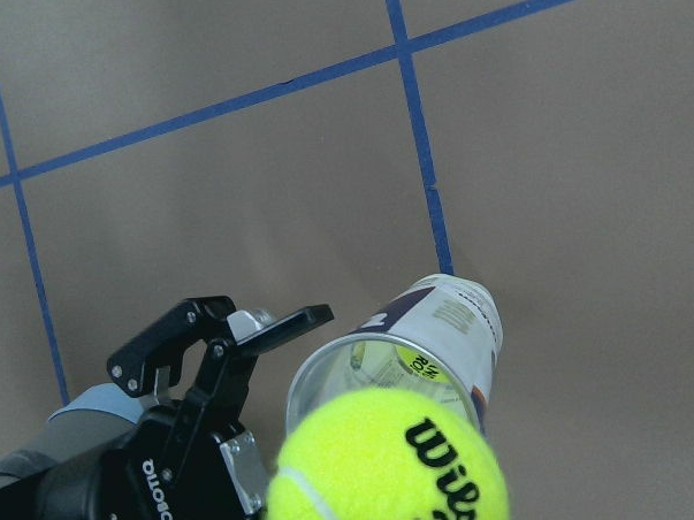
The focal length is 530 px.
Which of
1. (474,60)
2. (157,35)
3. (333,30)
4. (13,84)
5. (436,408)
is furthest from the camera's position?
(13,84)

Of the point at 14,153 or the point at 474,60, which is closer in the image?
the point at 474,60

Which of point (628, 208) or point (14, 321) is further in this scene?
point (14, 321)

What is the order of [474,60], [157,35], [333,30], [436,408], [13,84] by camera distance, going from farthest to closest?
[13,84] > [157,35] > [333,30] > [474,60] > [436,408]

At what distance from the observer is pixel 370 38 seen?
395 millimetres

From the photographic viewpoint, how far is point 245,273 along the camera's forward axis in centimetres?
45.1

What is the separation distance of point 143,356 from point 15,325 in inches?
16.59

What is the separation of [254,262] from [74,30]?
10.79 inches

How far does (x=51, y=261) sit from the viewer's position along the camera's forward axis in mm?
520

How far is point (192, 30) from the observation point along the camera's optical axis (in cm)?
44.2

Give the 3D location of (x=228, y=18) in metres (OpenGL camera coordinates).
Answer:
(-0.096, 0.196, -0.431)

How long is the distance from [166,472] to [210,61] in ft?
1.123

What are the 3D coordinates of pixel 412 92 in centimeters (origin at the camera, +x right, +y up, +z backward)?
(4.8, 12.3, -39.0)

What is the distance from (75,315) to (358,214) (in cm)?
30.7

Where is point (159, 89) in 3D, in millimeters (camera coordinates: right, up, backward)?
(-162, 148, -459)

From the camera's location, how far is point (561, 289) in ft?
1.218

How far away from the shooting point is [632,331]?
36.0 cm

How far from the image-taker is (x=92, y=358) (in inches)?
20.30

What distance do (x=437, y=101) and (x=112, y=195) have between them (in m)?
0.305

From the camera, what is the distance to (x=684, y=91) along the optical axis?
1.101ft

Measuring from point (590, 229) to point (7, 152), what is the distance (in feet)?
1.754

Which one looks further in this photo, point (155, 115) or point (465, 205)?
point (155, 115)

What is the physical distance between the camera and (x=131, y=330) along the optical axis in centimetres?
49.7
